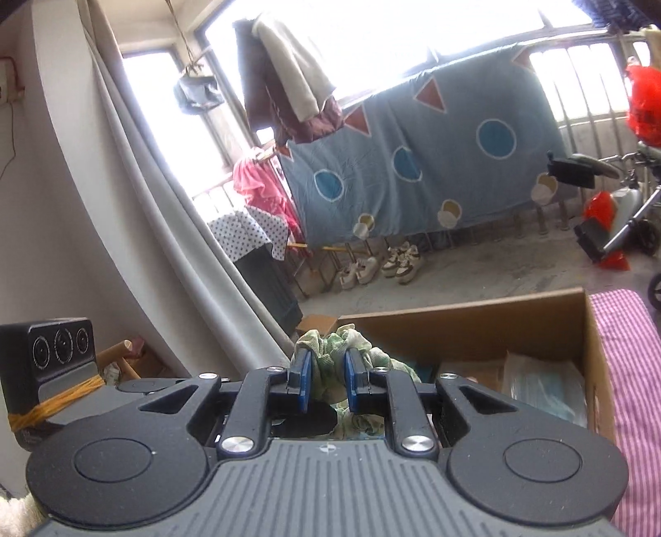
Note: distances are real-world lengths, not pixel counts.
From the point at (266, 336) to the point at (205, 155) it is one hundred fifty-two centimetres.
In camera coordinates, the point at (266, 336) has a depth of one hundred twenty-seven centimetres.
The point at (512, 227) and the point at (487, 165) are thirty-eight centimetres apart.
